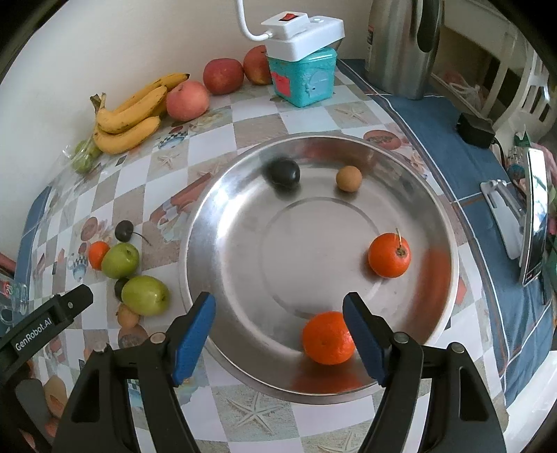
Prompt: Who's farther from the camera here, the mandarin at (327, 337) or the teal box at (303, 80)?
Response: teal box

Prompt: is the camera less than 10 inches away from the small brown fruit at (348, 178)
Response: yes

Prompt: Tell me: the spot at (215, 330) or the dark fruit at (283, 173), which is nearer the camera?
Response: spot at (215, 330)

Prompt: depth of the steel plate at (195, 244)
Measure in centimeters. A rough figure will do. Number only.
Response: 17

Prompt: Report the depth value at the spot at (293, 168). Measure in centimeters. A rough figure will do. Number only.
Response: 20

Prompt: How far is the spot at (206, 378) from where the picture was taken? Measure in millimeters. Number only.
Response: 152

